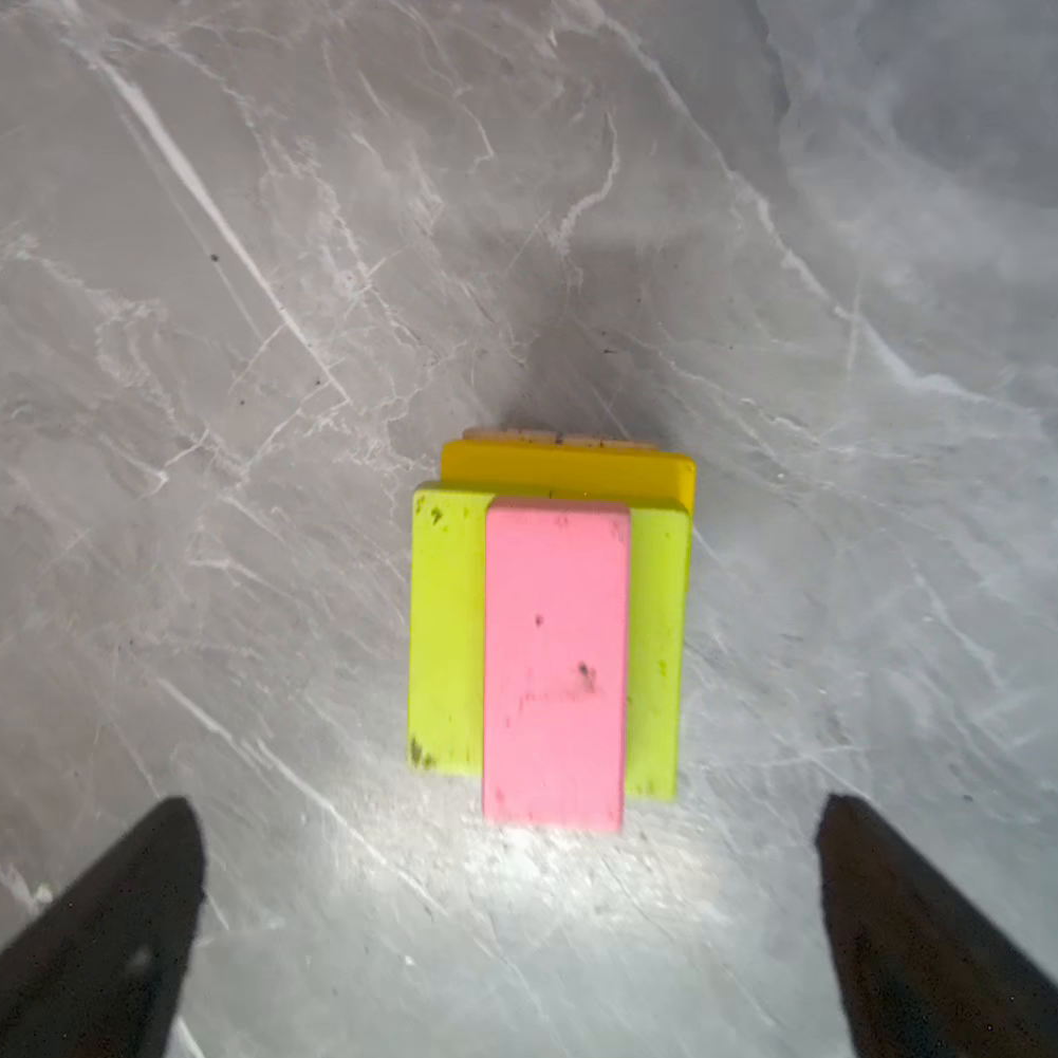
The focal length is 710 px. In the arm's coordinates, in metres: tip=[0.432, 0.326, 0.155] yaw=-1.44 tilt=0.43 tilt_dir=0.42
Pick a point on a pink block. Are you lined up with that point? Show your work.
Pink block: at (555, 661)
Where the gripper would land: (532, 691)
Gap right in the image ≈ 0.005 m
Gap up in the image ≈ 0.006 m
Image right, in the arm's axes = (cos(yaw), sin(yaw)) = (cos(-1.44), sin(-1.44)) = (0.130, -0.991)
Image up, in the arm's axes = (-sin(yaw), cos(yaw)) = (0.991, 0.130)
Move = gap right × image right + gap up × image up = 0.005 × (0.130, -0.991) + 0.006 × (0.991, 0.130) = (0.007, -0.004) m
Goal = tip + move = (0.432, 0.326) + (0.007, -0.004) = (0.439, 0.322) m
Distance to move = √(0.007² + (-0.004)²) = 0.008 m
Lined up (within 0.02 m)? 0.008 < 0.02, so yes
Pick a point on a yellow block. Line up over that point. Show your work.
Yellow block: at (568, 467)
Where the gripper would land: (532, 691)
Gap right in the image ≈ 0.006 m
Gap up in the image ≈ 0.038 m
Image right, in the arm's axes = (cos(yaw), sin(yaw)) = (cos(-1.44), sin(-1.44)) = (0.130, -0.991)
Image up, in the arm's axes = (-sin(yaw), cos(yaw)) = (0.991, 0.130)
Move = gap right × image right + gap up × image up = 0.006 × (0.130, -0.991) + 0.038 × (0.991, 0.130) = (0.038, -0.001) m
Goal = tip + move = (0.432, 0.326) + (0.038, -0.001) = (0.470, 0.325) m
Distance to move = √(0.038² + (-0.001)²) = 0.038 m
Lined up before the move (within 0.02 m)? 0.038 ≥ 0.02, so no
